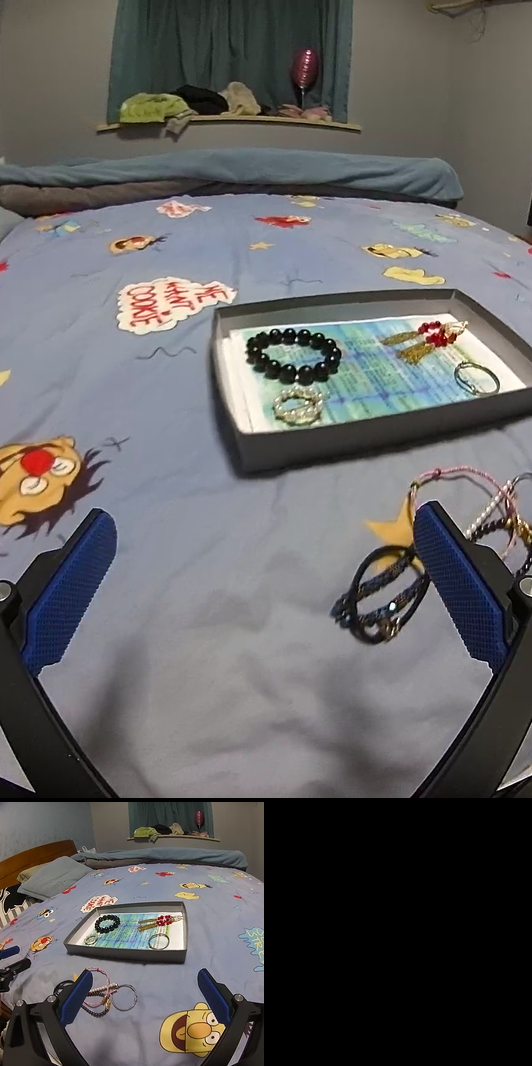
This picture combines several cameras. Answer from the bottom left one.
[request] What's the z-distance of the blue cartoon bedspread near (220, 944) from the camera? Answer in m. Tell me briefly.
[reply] Roughly 0.236 metres from the viewpoint.
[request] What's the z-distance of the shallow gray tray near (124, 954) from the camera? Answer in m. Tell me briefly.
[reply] Roughly 0.253 metres from the viewpoint.
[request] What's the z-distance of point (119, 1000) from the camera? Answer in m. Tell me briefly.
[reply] Roughly 0.198 metres from the viewpoint.
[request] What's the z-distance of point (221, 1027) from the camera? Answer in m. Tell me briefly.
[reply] Roughly 0.119 metres from the viewpoint.
